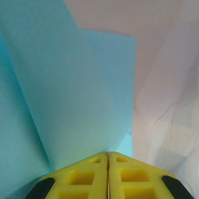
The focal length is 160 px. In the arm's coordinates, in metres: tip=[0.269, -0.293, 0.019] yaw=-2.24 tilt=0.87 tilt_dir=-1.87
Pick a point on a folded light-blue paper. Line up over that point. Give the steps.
Folded light-blue paper: pixel (55, 103)
Going straight down, the gripper lands at: (102, 157)
Gap right in the picture ≈ -0.029 m
Gap up in the picture ≈ 0.037 m
Picture right, in the arm's axes = (cos(yaw), sin(yaw)) = (cos(-2.24), sin(-2.24)) = (-0.620, -0.784)
Picture up, in the arm's axes = (-sin(yaw), cos(yaw)) = (0.784, -0.620)
Move = gap right × picture right + gap up × picture up = -0.029 × (-0.620, -0.784) + 0.037 × (0.784, -0.620) = (0.047, 0.000) m
New position = tip + move = (0.269, -0.293) + (0.047, 0.000) = (0.316, -0.293) m
Length of the move = √(0.047² + 0.000²) = 0.047 m
Already lined up (within 0.02 m)? 0.047 ≥ 0.02, so no
